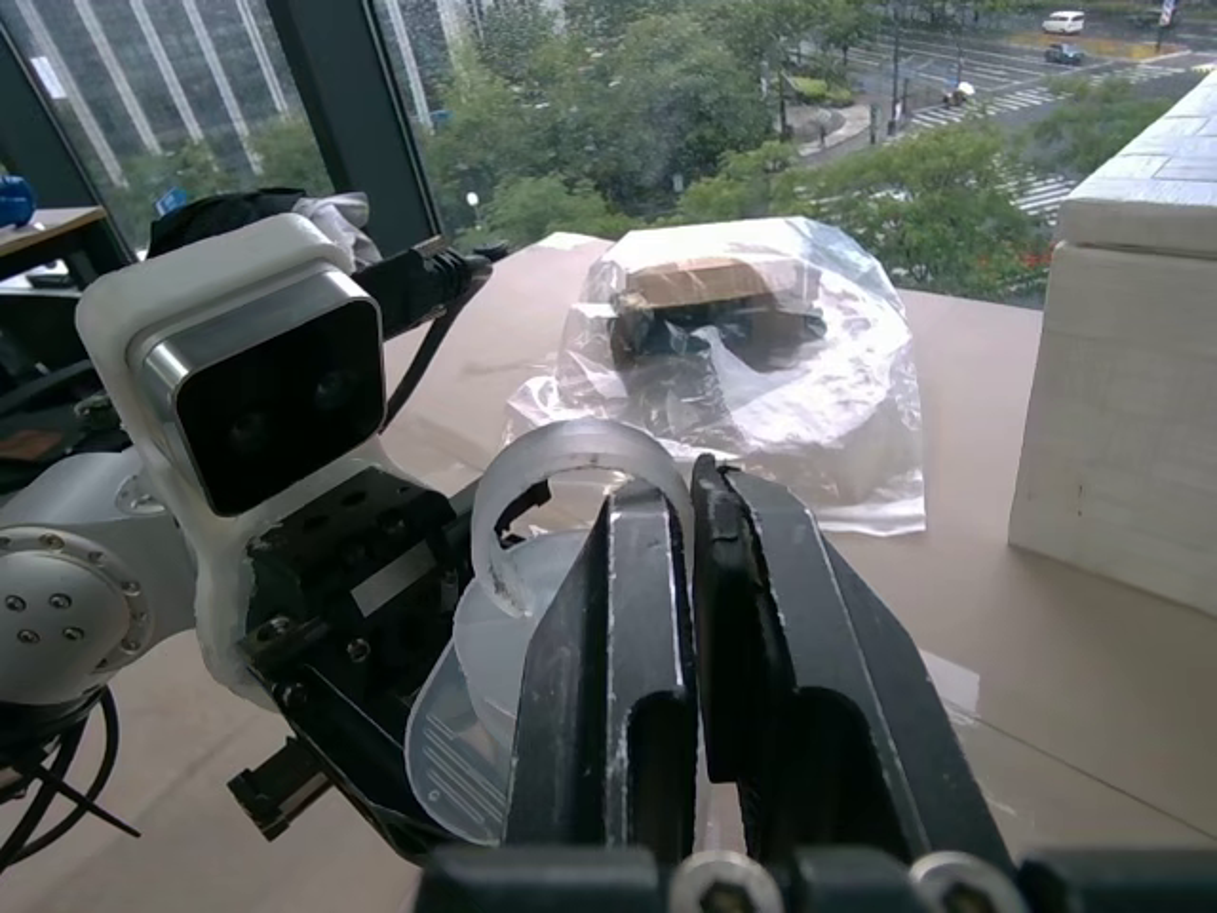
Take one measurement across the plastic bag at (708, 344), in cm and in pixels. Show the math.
Real span ~ 23.8 cm
Opposite edges: (574, 307), (920, 403)
Span in the image = sqrt((920 - 574)**2 + (403 - 307)**2) = 359 px
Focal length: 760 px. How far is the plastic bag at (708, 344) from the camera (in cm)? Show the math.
Depth = focal length * real span / span in the image = 760 * 23.8 / 359 = 50.4 cm
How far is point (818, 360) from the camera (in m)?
0.453
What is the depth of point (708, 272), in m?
0.510
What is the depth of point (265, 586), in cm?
15.6
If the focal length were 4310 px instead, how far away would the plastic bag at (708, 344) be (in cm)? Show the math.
Depth = focal length * real span / span in the image = 4310 * 23.8 / 359 = 285.7 cm
